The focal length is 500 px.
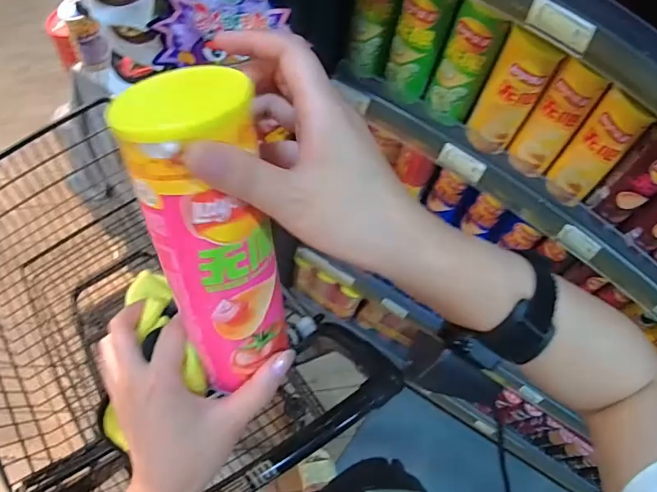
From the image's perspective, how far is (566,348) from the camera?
0.273 meters

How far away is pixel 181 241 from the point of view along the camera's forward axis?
241 millimetres

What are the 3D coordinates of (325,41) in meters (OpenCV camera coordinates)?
(0.004, -0.273, 0.637)

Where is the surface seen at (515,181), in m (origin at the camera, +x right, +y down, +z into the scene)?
(0.270, -0.091, 0.682)

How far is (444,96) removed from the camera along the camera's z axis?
2.139 ft

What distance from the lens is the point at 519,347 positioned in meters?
0.271

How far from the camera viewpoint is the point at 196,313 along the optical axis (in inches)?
11.03

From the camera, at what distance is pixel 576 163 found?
0.600m

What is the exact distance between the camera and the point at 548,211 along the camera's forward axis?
2.212 ft

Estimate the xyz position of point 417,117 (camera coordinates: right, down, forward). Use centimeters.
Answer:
(12.8, -17.9, 68.5)

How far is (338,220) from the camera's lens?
0.745 ft

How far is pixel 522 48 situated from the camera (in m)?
0.521
